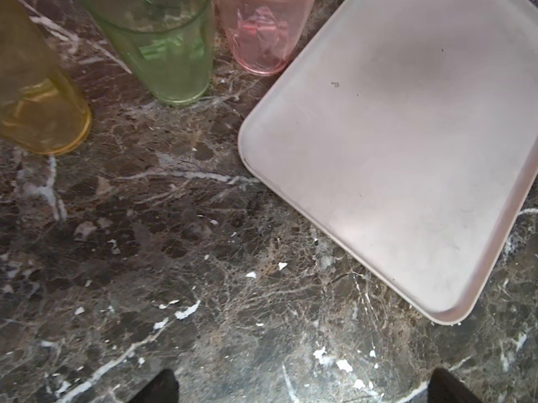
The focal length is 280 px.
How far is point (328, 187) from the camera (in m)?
0.27
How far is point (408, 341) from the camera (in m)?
0.26
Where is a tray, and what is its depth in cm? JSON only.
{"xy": [397, 135], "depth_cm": 29.6}
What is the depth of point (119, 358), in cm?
21.4
